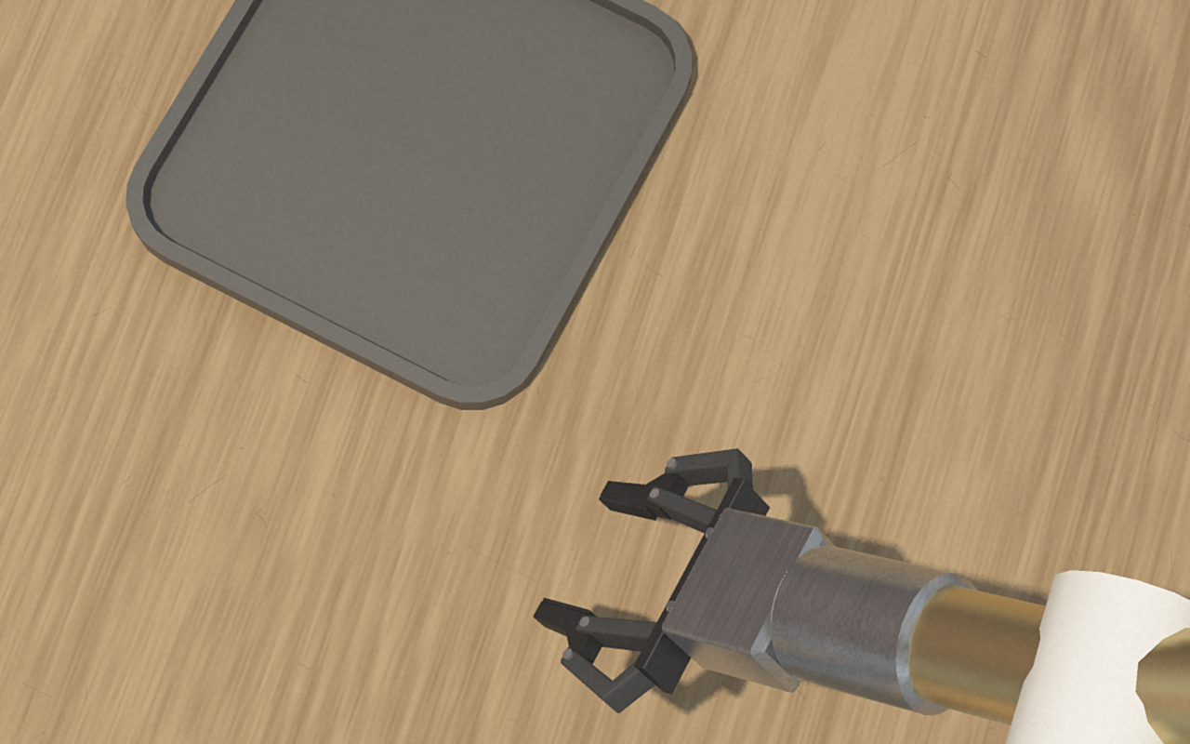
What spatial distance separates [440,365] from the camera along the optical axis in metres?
1.119

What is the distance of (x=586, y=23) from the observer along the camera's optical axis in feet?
3.830

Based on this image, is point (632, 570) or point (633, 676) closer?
point (633, 676)

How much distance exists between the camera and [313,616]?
108.9 centimetres

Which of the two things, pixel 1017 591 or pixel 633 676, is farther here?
pixel 1017 591

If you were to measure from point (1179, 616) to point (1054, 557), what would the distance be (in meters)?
0.295

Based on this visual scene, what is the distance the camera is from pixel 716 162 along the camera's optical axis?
115.2 centimetres

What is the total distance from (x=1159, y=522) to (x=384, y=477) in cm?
35.7

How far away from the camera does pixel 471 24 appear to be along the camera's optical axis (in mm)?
1166

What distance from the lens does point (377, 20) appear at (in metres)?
1.165

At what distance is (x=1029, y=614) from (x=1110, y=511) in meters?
0.282

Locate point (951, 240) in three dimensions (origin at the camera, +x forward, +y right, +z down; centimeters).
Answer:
(114.4, 16.9, -6.2)

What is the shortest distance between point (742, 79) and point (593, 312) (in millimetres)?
138

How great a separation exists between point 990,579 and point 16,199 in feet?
1.602

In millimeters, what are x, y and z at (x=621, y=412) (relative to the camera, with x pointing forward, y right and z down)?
(1118, 12, 19)

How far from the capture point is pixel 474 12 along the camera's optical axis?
1.168 metres

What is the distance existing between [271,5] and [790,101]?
0.255 m

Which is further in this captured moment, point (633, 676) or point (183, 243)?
point (183, 243)

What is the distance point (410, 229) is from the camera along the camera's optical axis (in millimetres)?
1137

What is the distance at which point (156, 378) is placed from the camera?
1.118 meters

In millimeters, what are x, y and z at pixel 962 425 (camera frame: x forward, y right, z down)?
(1119, 170, 25)
